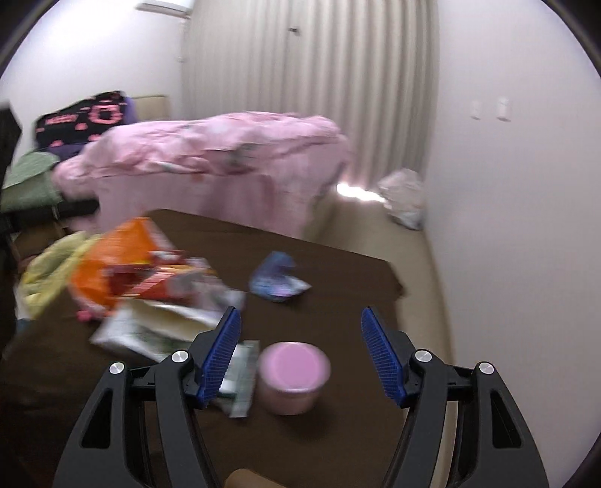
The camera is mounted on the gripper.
camera range to the point at (339,156) - 1.327 meters
viewer distance to the point at (243,256) - 0.389 meters
real distance the point at (184,234) to the point at (339,156) - 1.159 meters
depth at the point at (457,150) - 1.022 meters
